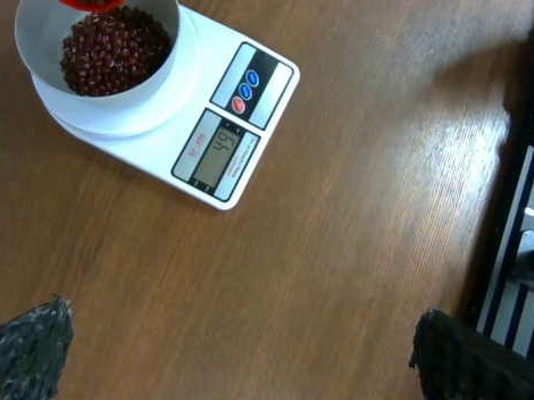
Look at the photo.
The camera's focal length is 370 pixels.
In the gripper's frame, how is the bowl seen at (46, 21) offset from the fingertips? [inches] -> 6.3 in left, 2.7 in up and 9.8 in forward
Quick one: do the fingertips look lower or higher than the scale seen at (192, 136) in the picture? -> lower
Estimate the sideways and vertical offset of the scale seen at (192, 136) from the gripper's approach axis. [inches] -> 1.9 in left and 0.9 in down
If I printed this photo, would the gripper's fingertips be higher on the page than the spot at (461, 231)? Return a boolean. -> false
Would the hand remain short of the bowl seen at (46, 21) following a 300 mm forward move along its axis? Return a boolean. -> false
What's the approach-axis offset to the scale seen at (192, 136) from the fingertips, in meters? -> 0.241 m
